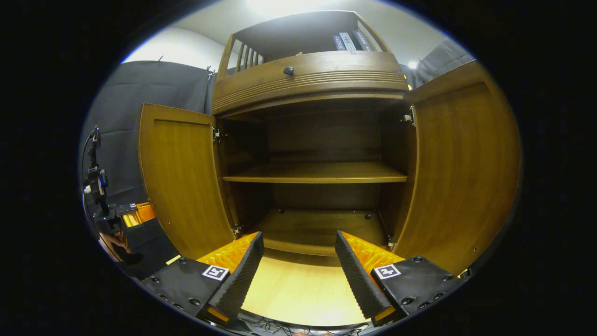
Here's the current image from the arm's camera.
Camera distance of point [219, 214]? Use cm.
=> about 41.7 cm
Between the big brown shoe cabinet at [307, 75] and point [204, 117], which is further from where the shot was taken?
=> point [204, 117]
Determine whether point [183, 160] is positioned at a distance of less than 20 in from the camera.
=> yes
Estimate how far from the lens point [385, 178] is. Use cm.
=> about 30.0 cm
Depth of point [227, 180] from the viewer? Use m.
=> about 0.439 m
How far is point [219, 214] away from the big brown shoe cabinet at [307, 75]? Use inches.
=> about 20.4 in
